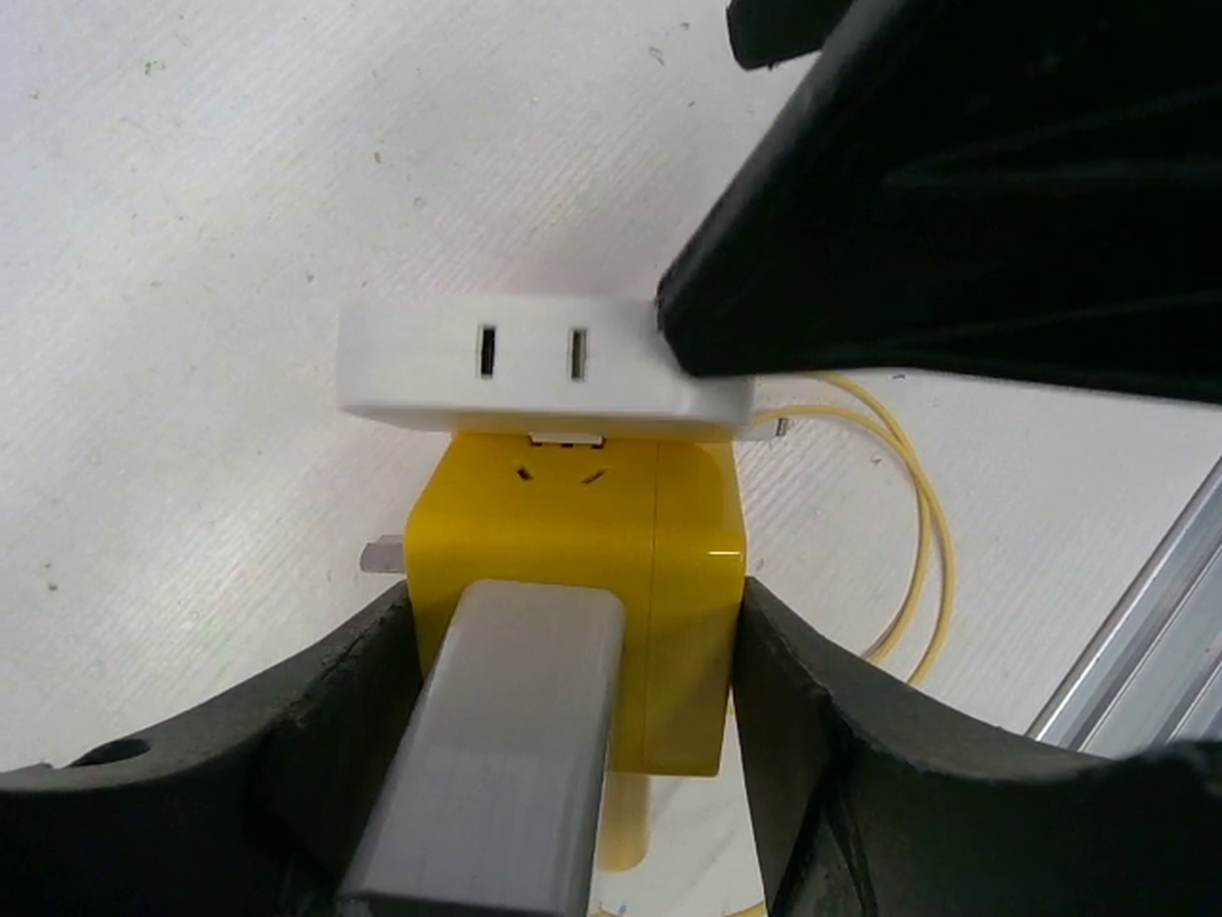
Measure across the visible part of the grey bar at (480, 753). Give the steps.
Physical size: about 2.6 cm
Opposite edges: (401, 743), (604, 769)
Size in pixels = sqrt((604 - 401)^2 + (769 - 743)^2) = 205 px
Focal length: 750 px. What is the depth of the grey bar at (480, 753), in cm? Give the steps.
Depth = focal length * physical size / size in pixels = 750 * 2.6 / 205 = 9.5 cm
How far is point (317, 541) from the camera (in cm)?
23.1
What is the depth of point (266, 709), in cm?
8.4
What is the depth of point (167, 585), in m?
0.223
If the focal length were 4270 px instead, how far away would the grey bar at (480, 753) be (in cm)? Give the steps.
Depth = focal length * physical size / size in pixels = 4270 * 2.6 / 205 = 54.2 cm
